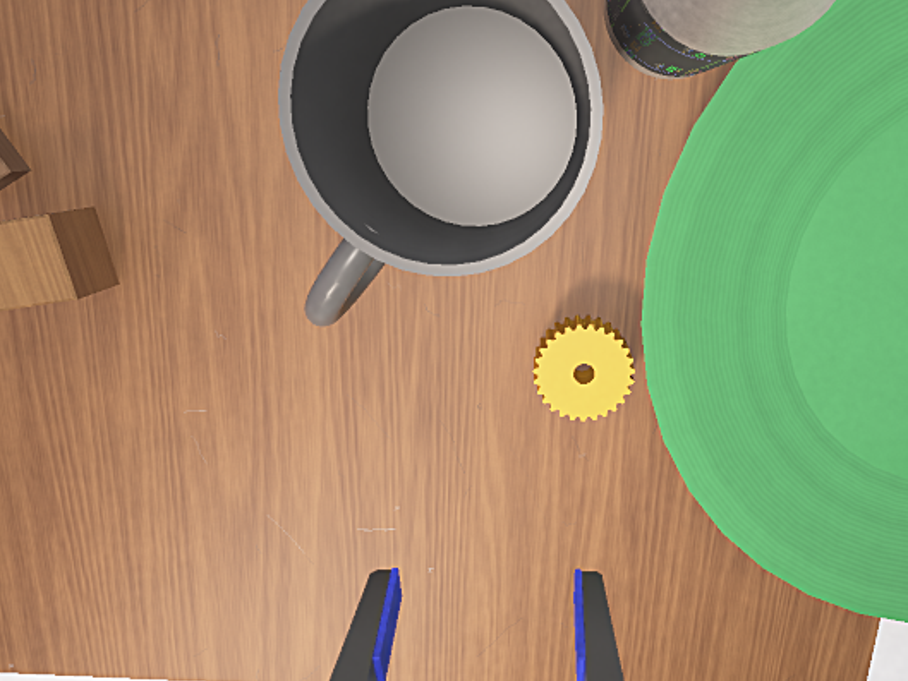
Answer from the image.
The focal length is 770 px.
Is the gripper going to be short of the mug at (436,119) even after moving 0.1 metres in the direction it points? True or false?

True.

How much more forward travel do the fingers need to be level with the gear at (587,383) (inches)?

Around 5.3 inches forward.

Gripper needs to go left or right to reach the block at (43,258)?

My answer: left.

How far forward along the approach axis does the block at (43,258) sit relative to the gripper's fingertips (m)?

Still 0.137 metres.

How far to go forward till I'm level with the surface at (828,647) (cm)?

Around 11.4 centimetres to go.

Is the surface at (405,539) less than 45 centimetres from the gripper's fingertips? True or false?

True.

